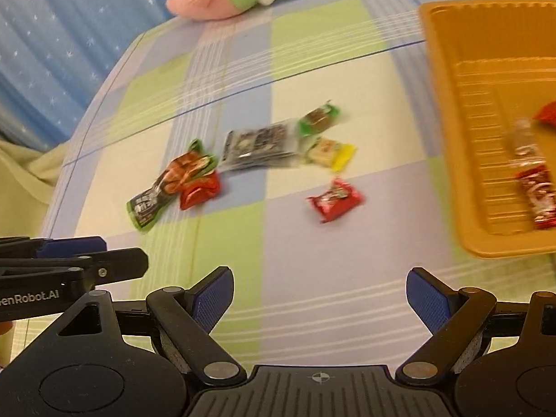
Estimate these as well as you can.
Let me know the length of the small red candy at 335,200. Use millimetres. 37 mm
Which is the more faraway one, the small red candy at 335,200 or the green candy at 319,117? the green candy
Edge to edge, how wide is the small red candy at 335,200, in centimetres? 2.4 cm
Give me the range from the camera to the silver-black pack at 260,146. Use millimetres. 314 mm
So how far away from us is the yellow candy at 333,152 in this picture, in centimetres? 29.8 cm
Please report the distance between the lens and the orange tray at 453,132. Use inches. 8.1 in
